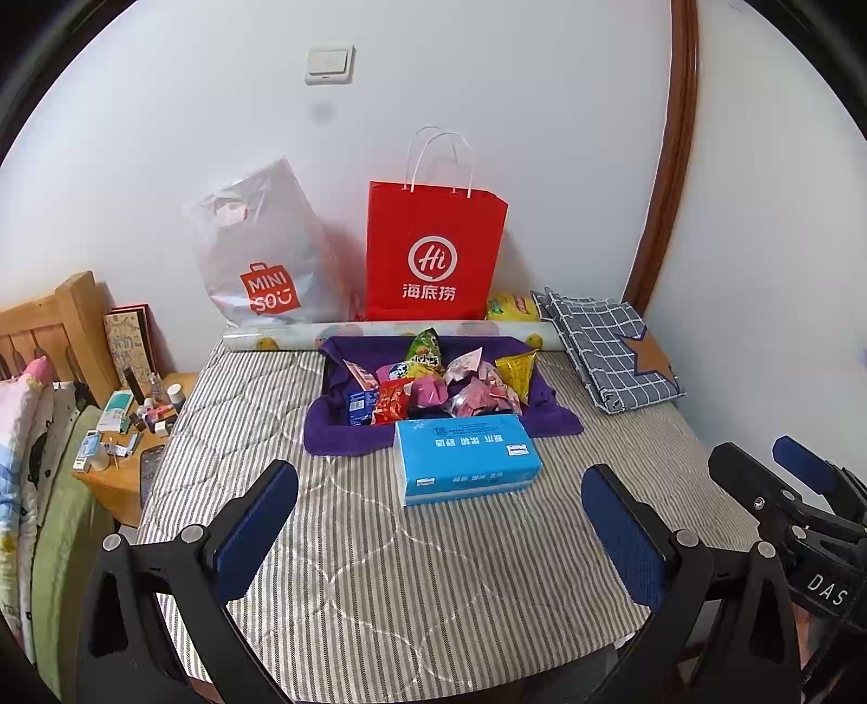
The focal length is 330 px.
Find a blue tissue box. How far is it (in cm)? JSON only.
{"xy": [480, 455], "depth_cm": 35.3}
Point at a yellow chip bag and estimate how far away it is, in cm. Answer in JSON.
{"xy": [516, 370], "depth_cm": 47.7}
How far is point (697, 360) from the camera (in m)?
0.61
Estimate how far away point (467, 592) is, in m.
0.28
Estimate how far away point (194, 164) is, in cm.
44.0
